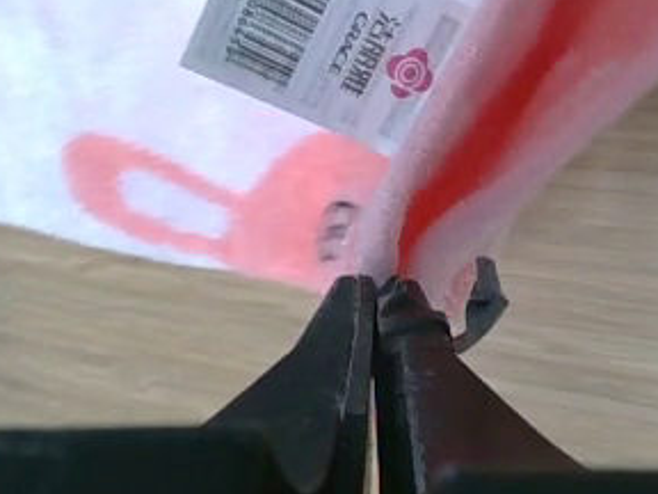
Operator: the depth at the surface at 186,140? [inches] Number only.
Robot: 12.3
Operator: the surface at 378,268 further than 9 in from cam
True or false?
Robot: False
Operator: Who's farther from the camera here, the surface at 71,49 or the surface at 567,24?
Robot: surface at 71,49
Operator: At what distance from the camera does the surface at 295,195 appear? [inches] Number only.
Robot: 11.6
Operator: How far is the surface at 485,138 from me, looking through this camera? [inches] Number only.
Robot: 7.7
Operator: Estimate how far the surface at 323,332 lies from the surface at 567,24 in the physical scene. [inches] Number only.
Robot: 5.2
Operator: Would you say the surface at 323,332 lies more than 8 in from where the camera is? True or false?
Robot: False
